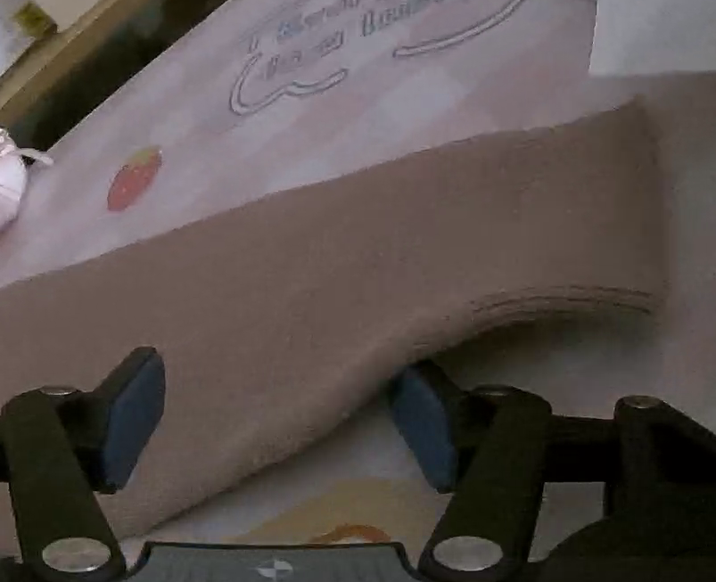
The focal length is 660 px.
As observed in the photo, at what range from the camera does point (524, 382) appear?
145 millimetres

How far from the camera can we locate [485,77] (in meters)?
0.208

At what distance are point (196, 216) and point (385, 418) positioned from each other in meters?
0.135

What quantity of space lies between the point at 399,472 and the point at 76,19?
36.7cm

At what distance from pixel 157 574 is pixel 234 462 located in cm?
11.0

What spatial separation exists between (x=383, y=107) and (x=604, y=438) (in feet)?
0.544

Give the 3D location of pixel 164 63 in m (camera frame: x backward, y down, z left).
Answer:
(-0.356, -0.131, 0.111)

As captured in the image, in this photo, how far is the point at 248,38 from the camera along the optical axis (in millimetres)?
314

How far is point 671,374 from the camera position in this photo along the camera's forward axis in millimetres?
132

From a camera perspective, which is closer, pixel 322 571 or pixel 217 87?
pixel 322 571

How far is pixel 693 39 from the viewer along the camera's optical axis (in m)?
0.121

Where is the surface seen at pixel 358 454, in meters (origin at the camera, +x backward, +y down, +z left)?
(-0.159, 0.040, -0.001)

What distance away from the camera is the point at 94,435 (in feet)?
0.296

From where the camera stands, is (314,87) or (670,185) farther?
(314,87)

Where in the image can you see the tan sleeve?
(382, 233)

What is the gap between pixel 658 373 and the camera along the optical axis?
134 millimetres

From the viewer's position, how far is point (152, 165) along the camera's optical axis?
0.984 feet
